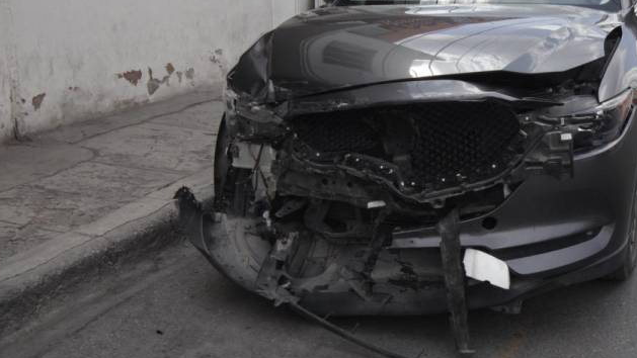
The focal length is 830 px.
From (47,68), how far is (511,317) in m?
4.49

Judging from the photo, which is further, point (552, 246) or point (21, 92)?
point (21, 92)

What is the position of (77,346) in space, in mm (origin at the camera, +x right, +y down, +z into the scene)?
(-1033, 721, 3804)

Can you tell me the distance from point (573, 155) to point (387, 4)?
192cm

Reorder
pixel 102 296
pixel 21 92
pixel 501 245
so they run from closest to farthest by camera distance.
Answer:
pixel 501 245
pixel 102 296
pixel 21 92

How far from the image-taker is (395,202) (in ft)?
11.0

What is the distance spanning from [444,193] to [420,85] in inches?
17.5

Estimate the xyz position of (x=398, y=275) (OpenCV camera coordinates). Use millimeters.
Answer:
(334, 401, 3450)

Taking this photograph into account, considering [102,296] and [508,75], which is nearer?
[508,75]

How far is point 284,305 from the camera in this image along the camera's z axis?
12.9ft

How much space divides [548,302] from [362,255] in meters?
1.03

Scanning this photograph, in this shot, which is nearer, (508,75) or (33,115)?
(508,75)

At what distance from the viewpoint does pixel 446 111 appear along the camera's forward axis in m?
3.37

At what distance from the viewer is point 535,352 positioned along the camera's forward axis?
3.48 m

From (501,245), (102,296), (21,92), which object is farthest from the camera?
(21,92)

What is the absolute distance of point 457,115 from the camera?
11.0 feet

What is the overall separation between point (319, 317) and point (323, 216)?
433 millimetres

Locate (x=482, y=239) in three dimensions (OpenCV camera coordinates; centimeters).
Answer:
(66, 24, 329)

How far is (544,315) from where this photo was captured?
3.80m

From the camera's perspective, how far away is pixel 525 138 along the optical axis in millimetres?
3262

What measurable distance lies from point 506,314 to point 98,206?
2.57 metres

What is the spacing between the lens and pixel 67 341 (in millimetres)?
3856

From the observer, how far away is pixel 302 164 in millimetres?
3529
